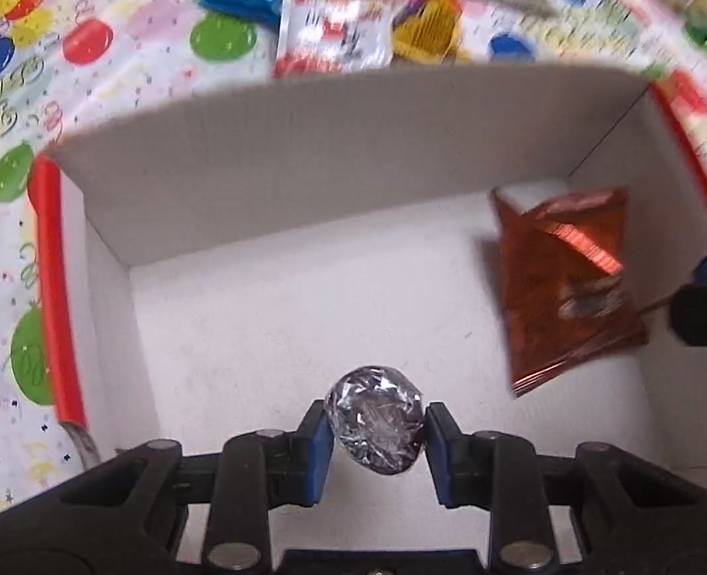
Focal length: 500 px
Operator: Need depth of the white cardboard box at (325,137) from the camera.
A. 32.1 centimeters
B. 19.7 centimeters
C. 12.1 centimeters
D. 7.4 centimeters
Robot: B
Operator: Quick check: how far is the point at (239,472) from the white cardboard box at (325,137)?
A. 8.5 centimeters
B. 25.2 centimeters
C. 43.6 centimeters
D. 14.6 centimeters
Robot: D
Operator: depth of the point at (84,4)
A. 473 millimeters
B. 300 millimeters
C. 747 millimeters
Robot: B
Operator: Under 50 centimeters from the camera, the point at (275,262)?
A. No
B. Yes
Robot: B
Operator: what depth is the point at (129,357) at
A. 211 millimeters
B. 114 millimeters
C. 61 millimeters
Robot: A
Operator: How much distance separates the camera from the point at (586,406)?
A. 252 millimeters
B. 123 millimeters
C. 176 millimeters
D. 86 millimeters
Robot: A
